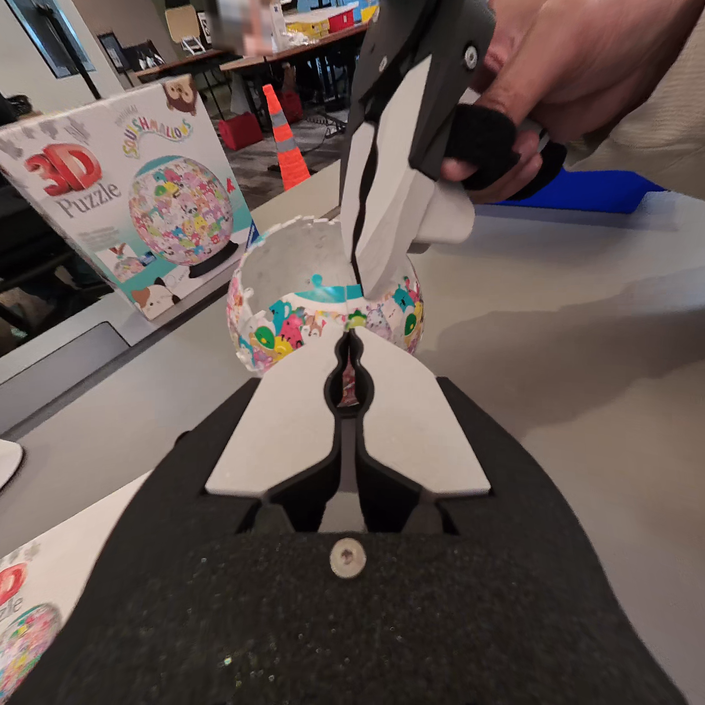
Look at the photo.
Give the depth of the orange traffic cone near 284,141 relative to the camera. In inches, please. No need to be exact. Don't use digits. sixty-four inches
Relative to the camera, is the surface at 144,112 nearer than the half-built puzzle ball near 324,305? no
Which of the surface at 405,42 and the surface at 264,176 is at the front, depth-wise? the surface at 405,42
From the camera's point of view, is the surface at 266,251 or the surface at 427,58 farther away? the surface at 266,251
